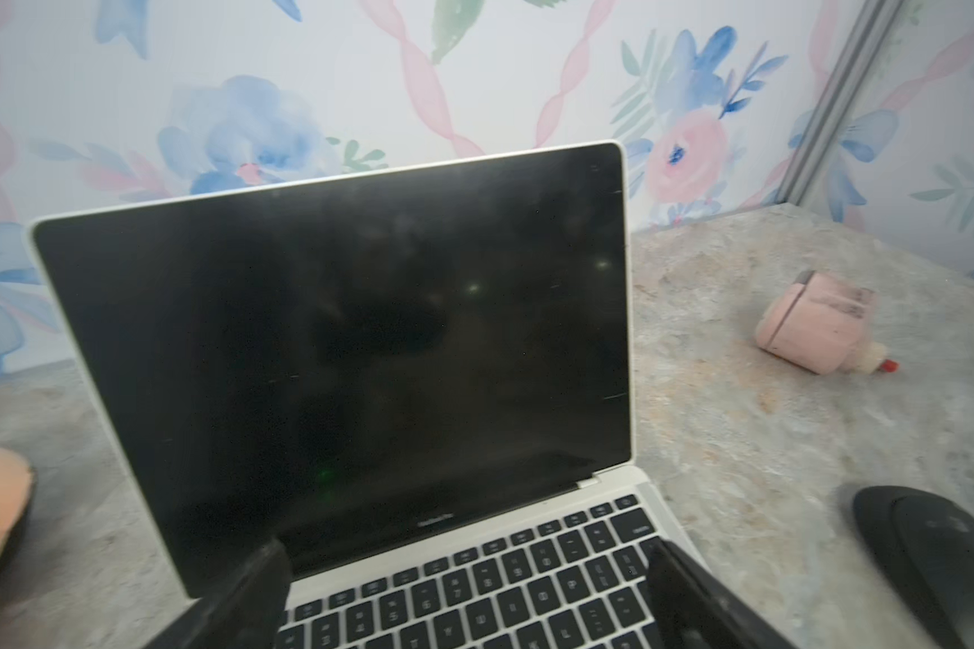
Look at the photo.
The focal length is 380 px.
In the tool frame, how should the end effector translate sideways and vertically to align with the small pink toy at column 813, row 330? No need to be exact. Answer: You'd move 30 centimeters right and 5 centimeters down.
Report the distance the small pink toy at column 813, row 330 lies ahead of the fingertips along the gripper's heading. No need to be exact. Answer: 23 centimeters forward.
